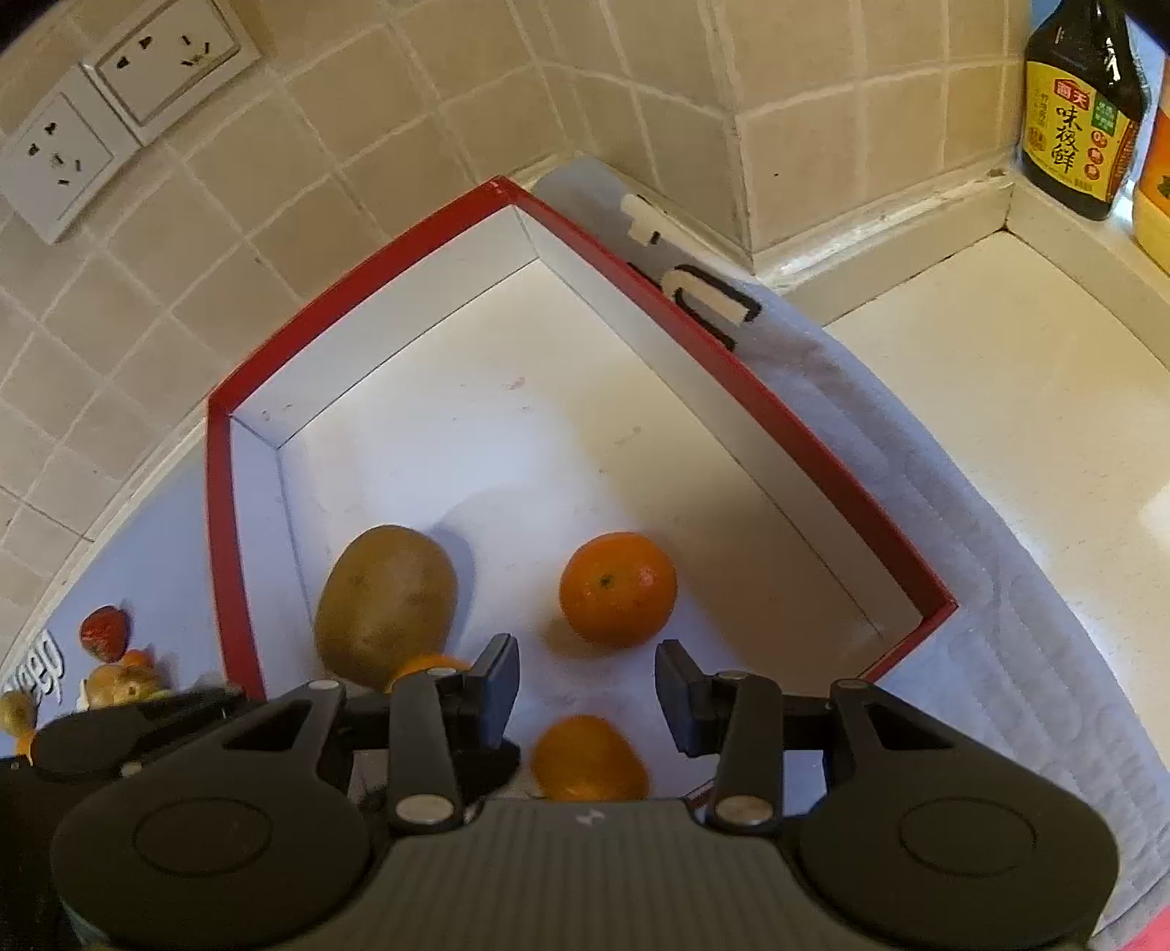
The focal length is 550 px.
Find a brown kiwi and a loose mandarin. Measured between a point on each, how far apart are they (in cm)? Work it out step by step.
Brown kiwi: pixel (386, 604), depth: about 19.1 cm
Loose mandarin: pixel (619, 589), depth: about 17.9 cm
Gap in the image plane: about 8.5 cm
Depth gap = 19.1 - 17.9 = 1.2 cm
Total distance = sqrt(gap in the image plane^2 + depth gap^2) = sqrt(8.5^2 + 1.2^2) = 8.6 cm
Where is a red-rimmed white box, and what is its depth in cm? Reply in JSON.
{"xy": [366, 308], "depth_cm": 28.3}
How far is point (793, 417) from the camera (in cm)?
14.8
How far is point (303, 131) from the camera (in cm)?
23.2
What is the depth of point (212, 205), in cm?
23.5
